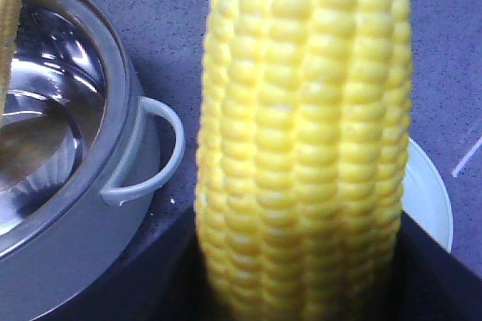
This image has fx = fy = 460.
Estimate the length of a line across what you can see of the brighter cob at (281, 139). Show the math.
Real span ≈ 4.3 cm
Edges: (198, 136), (407, 145)
Apparent span = √((407 − 198)² + (145 − 136)²) = 209 px
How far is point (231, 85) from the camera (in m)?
0.087
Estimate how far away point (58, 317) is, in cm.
6.8
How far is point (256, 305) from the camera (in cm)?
9.1
